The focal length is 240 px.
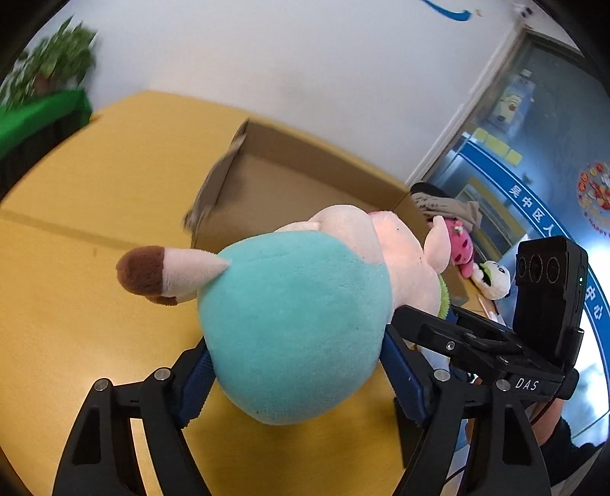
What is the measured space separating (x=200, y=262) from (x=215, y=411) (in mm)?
157

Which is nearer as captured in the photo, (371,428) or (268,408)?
(268,408)

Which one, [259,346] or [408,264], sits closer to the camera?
[259,346]

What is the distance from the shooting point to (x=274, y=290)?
9.3 cm

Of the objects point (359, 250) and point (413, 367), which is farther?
point (359, 250)

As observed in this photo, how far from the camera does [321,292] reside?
9.5 centimetres

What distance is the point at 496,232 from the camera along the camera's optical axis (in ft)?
2.531

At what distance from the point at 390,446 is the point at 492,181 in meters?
1.160

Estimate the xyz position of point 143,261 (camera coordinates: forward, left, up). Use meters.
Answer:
(0.073, 0.059, 0.001)

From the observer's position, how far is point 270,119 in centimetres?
82.7

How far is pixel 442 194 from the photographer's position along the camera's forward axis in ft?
2.970

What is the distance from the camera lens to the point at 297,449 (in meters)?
0.173

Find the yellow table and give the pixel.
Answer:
[76,267]

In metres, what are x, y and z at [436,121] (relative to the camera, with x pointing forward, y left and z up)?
(0.856, -0.663, 0.696)

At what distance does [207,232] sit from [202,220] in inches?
0.49

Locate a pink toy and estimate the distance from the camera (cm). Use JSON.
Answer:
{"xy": [461, 248], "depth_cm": 61.1}

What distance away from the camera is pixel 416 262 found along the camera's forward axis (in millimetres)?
146

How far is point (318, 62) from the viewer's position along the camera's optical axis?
65.1 cm

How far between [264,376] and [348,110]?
1032mm
